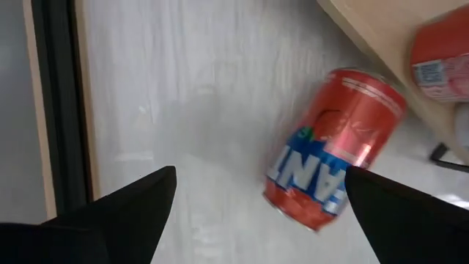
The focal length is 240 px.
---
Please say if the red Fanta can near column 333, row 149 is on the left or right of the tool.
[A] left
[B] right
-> [B]
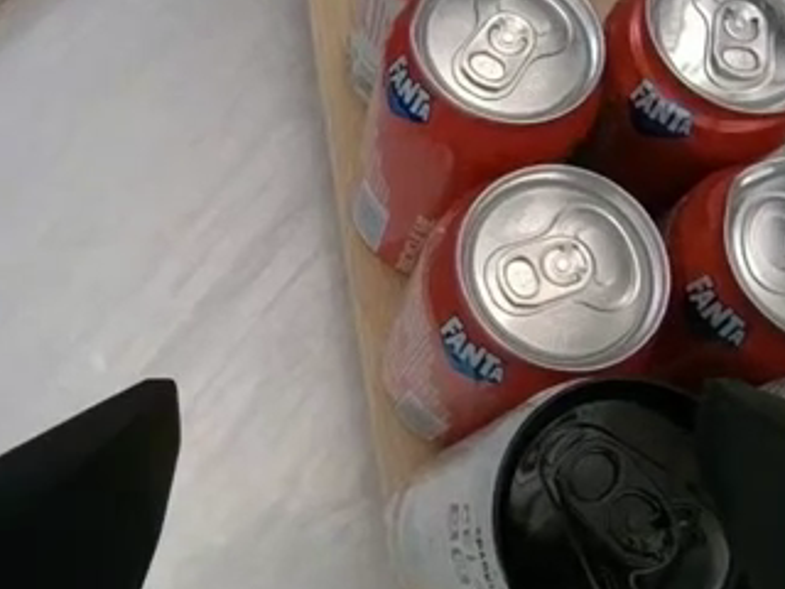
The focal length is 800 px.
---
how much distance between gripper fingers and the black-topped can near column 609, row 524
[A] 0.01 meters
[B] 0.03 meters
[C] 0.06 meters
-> [C]
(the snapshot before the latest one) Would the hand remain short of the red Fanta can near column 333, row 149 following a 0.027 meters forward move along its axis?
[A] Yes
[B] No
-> [A]
